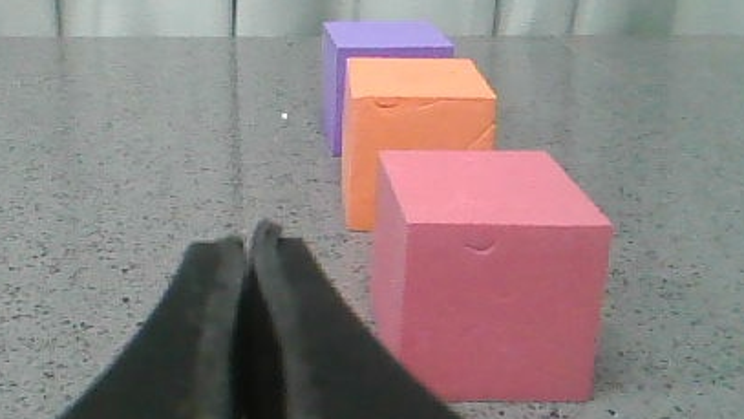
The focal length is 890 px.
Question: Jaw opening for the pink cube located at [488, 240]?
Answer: 75 mm

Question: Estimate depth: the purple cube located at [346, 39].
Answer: 478 mm

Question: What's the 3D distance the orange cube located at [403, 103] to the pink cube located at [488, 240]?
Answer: 117 mm

